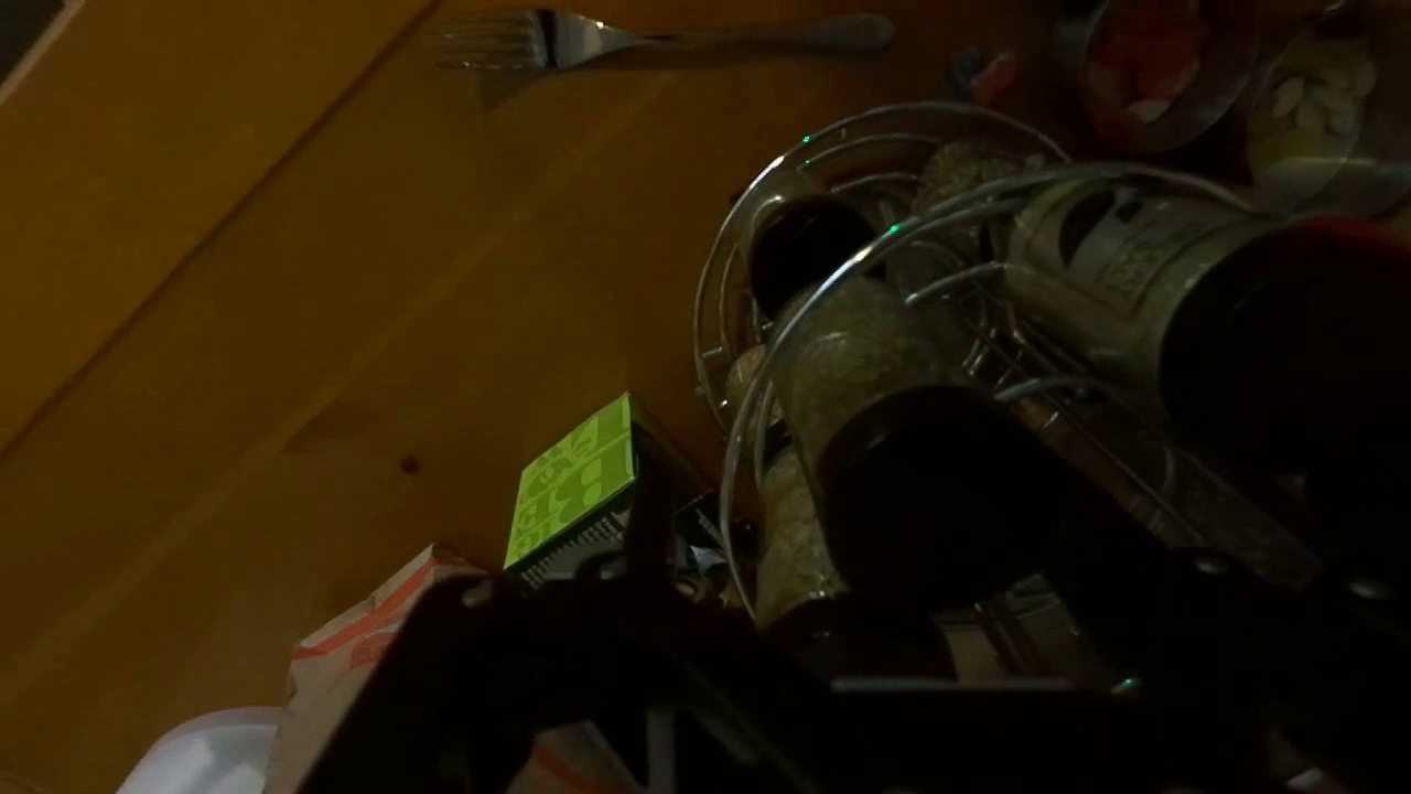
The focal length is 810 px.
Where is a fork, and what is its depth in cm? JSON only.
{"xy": [536, 36], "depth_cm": 31.9}
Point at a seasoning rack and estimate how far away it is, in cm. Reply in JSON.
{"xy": [864, 156], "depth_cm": 35.0}
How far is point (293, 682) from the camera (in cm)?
39.3
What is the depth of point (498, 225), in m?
0.355
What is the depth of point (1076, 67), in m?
0.329
